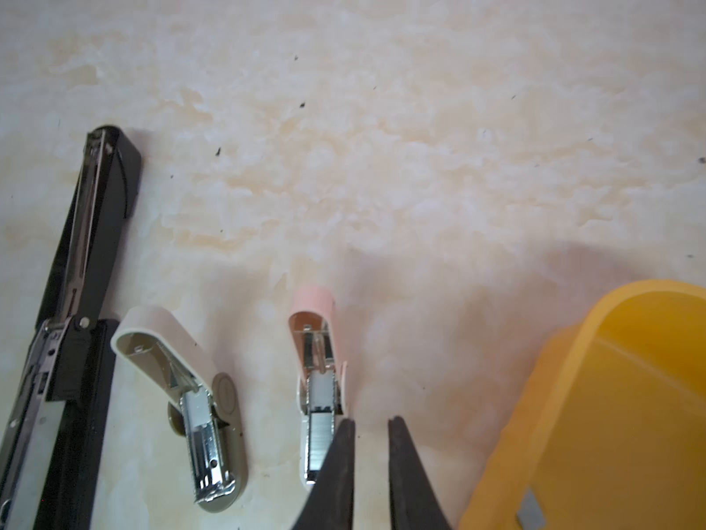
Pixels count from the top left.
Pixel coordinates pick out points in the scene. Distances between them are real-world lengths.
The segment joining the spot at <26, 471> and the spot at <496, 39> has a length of 444mm.
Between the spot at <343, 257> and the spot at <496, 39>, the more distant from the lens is the spot at <496, 39>.
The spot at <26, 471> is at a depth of 161mm.
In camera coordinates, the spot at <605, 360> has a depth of 175mm.
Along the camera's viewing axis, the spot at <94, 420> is 188mm out.
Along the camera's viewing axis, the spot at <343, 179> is 238mm out.
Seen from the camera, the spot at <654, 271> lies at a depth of 194mm.
